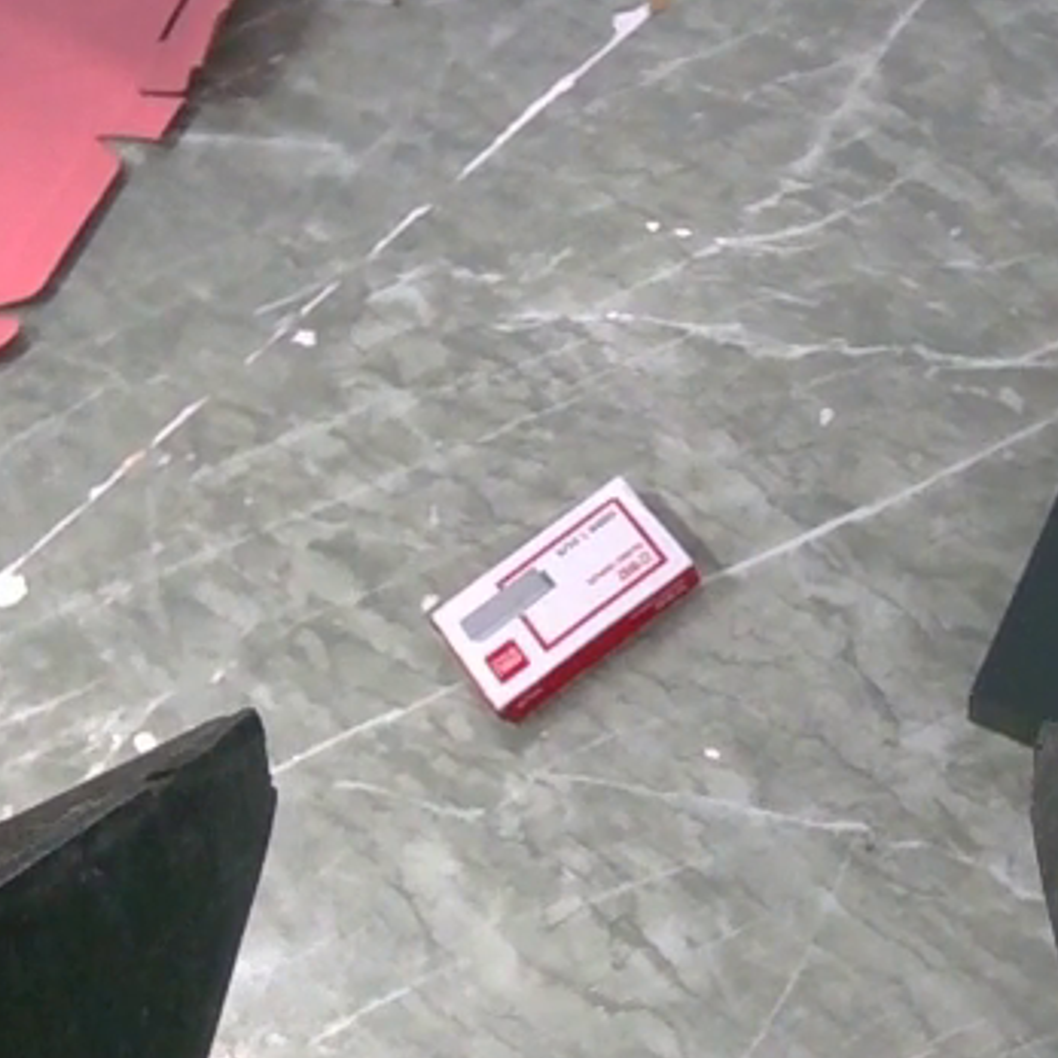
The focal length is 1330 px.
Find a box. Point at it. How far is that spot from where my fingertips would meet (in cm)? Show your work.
Where the fingertips would meet: at (649, 755), depth ≈ 14.9 cm
Box: at (583, 586), depth ≈ 37.4 cm
Forward = object depth − fingertip depth = 37.4 − 14.9 = 22.5 cm
Right of the fingertips ≈ -2.7 cm
Down from the fingertips ≈ -1.9 cm
Straight-line distance = √(forward² + right² + down²) = √(22.5² + (-2.7)² + (-1.9)²) = 22.7 cm
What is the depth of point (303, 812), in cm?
37.9
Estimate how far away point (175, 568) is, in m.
0.417
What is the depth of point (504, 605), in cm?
37.6
